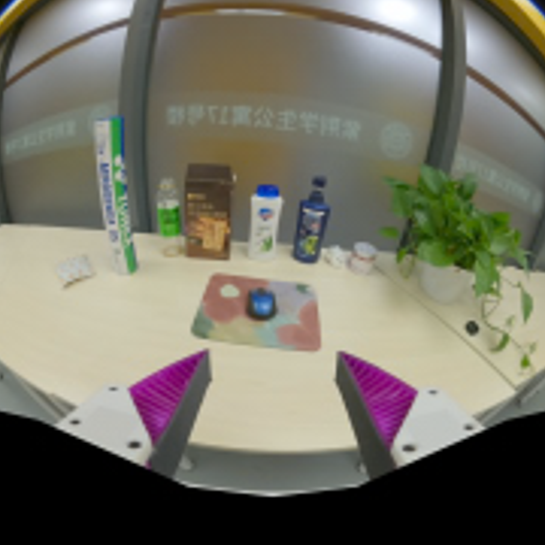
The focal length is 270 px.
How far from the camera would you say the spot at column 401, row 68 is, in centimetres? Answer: 55 cm.
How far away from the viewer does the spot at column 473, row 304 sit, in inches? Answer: 26 in.
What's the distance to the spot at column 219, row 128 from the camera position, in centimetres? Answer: 69 cm.
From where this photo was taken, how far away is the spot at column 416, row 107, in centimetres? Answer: 63 cm.
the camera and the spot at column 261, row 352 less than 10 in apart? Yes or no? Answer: No.
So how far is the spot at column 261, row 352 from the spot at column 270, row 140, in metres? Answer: 0.59 m.
